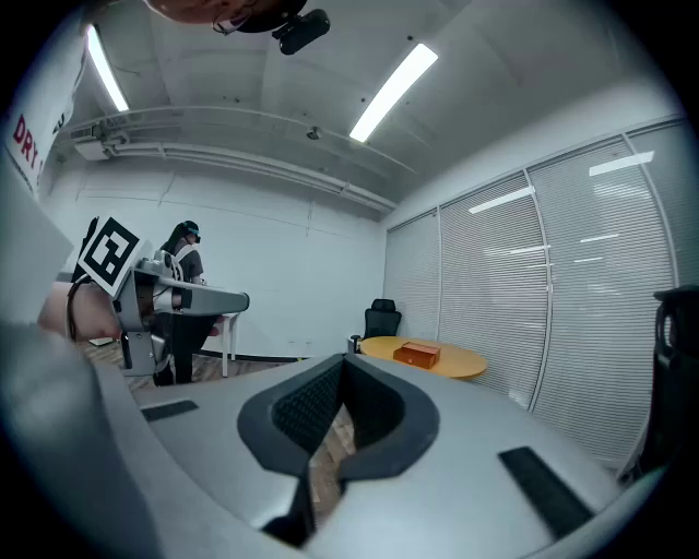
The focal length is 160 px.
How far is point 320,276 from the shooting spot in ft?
8.88

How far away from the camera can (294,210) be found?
8.551 ft

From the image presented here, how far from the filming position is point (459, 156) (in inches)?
65.33

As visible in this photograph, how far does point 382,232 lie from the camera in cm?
312.4

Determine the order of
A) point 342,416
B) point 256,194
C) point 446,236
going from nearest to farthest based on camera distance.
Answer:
point 342,416 < point 446,236 < point 256,194

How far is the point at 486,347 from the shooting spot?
1.23m

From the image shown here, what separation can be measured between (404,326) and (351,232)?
74.18 inches

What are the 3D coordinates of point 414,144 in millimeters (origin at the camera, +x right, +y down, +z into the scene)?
(1085, -2192, 2217)

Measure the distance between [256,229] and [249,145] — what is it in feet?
4.98

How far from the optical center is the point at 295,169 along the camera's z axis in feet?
6.88

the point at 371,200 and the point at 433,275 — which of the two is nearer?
the point at 433,275

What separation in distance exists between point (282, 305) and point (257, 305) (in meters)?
0.38

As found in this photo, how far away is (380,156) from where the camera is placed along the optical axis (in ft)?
8.41

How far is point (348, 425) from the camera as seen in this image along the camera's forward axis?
116.6 cm

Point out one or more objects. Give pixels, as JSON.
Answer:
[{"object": "small box", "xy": [417, 353]}]

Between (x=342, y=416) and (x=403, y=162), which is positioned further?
(x=403, y=162)

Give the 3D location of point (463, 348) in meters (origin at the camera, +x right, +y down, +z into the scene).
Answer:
(1.081, 0.688, 1.306)

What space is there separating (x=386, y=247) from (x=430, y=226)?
1.02m
